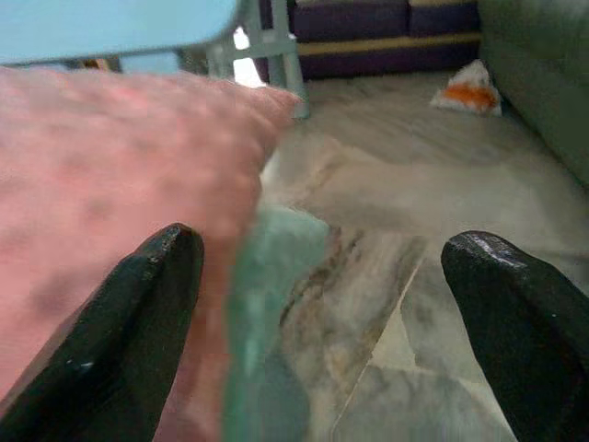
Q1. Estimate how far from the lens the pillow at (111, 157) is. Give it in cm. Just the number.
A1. 15

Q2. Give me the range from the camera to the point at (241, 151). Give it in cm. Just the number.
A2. 18

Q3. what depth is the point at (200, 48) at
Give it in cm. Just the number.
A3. 27

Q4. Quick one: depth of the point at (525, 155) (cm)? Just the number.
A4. 103

